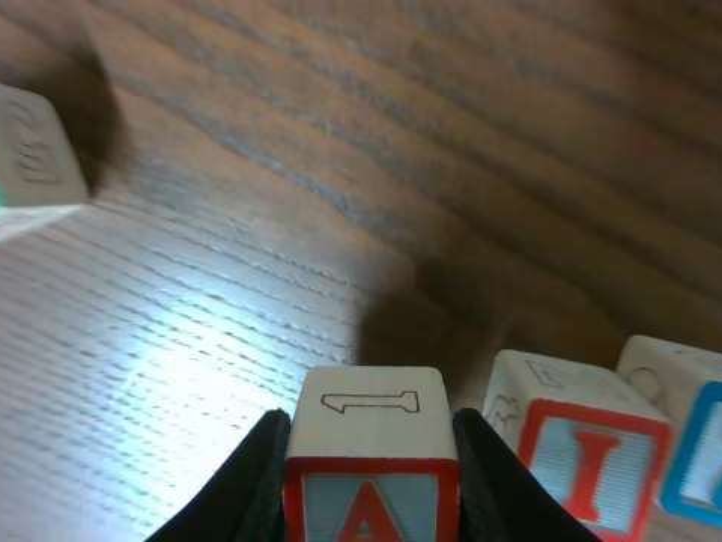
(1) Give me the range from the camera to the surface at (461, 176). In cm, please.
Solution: approx. 12 centimetres
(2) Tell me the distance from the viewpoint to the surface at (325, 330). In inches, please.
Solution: approx. 5 inches
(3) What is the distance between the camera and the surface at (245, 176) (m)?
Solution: approx. 0.12 metres
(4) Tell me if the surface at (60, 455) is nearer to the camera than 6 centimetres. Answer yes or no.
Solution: no
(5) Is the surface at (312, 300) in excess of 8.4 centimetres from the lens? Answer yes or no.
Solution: yes
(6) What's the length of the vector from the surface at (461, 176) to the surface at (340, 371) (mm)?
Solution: approx. 56 millimetres
